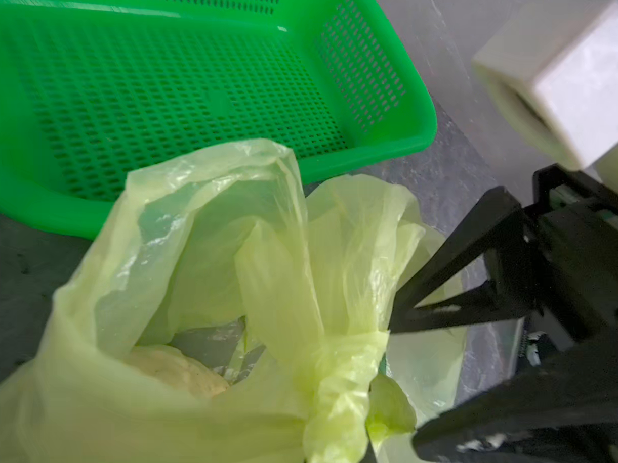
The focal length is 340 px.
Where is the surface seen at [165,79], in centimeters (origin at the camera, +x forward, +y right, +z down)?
(33.4, -13.2, -13.1)

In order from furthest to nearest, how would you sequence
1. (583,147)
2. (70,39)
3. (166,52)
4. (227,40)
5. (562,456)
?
(227,40) → (166,52) → (70,39) → (562,456) → (583,147)

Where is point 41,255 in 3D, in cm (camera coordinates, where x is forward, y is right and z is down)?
(23.4, -17.0, 1.5)

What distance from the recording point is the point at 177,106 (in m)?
0.328

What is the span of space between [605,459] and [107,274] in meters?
0.163

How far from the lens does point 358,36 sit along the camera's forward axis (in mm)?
405

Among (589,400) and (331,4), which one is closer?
(589,400)

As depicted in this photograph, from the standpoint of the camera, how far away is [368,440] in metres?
0.076

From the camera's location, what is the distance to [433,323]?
0.157 meters

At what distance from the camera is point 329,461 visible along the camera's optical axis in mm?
71

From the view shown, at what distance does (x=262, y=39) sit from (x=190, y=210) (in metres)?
0.377

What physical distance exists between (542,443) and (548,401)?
0.101 ft

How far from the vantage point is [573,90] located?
2.61 inches

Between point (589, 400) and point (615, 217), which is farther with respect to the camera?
point (615, 217)

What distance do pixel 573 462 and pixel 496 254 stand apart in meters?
0.074

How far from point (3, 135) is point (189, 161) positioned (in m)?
0.213

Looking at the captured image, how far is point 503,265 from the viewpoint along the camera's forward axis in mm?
143

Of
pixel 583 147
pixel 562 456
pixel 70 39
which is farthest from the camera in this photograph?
pixel 70 39

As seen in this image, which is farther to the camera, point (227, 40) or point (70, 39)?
point (227, 40)

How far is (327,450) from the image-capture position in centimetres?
7.3

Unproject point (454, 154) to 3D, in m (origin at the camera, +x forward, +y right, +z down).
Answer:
(0.557, 0.246, -0.122)

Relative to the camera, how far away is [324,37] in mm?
438

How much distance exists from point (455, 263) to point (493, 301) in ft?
0.108
